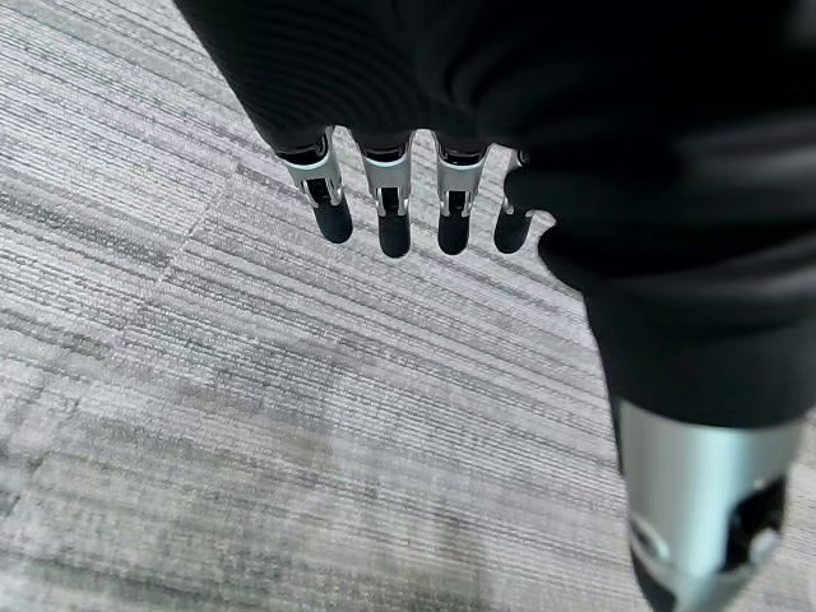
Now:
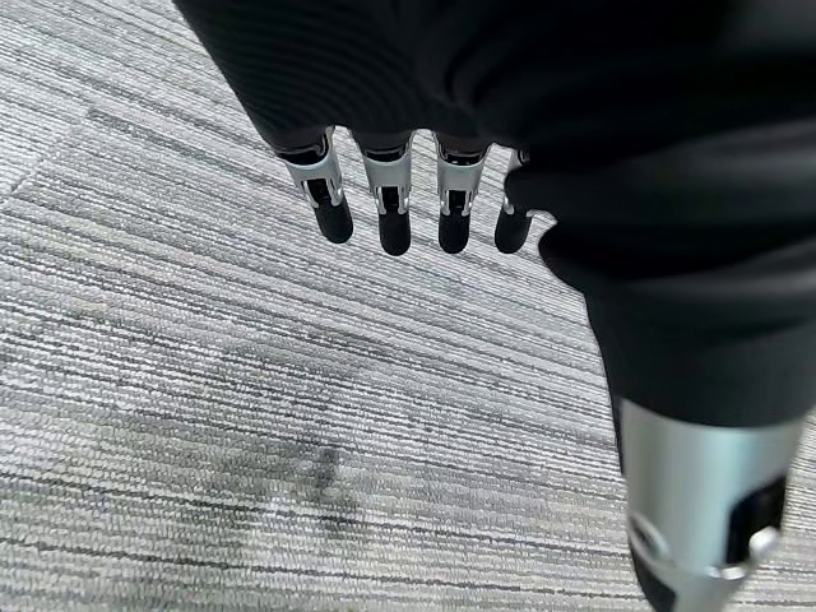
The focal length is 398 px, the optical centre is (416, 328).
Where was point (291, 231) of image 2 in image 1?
[377, 269]
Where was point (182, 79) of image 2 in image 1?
hidden
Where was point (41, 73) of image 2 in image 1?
[202, 132]
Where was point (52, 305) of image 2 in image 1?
[220, 322]
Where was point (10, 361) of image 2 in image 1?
[196, 362]
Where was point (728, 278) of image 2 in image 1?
on the gripper
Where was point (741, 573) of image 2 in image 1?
on the gripper
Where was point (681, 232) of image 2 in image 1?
on the gripper
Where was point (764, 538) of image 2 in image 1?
on the gripper
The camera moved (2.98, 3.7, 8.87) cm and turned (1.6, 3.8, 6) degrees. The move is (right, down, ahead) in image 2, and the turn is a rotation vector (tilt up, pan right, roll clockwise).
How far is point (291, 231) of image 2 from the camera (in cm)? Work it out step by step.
In image 1: (377, 269)
Lens distortion: small
Corrected for the turn = (377, 269) rotated by (-1.6, -3.8, -6) degrees = (345, 286)
Disparity in y = 286 - 231 = 55 px
Pixels from centre = 286 - 328 = -42 px
Depth = (focal length * move down - pixels from centre * move ahead) / disparity = (398 * 3.7 - (-42) * 8.87) / 55 = (1472.6 - (-372.54)) / 55 = 1845.14 / 55 = 33.5 cm
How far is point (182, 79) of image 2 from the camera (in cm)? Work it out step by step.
In image 1: hidden, so can't triangulate
Estimated depth ~ 36.7 cm
